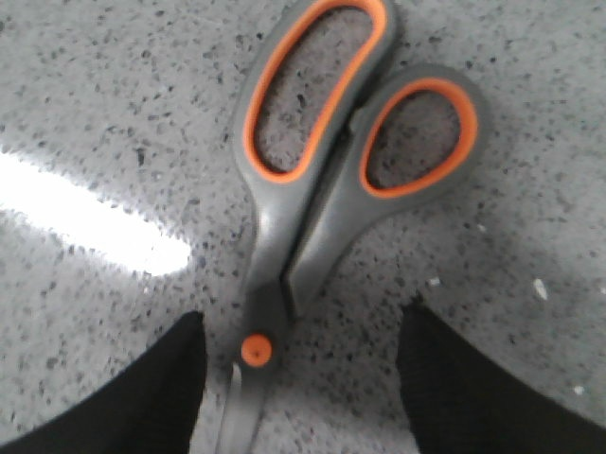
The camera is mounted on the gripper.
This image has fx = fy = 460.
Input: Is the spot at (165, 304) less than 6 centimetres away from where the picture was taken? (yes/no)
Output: No.
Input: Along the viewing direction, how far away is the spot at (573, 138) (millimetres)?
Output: 165 millimetres.
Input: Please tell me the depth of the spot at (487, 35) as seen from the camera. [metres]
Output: 0.161 metres.
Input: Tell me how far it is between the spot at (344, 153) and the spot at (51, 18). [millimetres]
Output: 102 millimetres.
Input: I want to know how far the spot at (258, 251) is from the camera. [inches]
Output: 5.9 inches.
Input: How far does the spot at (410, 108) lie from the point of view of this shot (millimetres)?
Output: 158 millimetres.
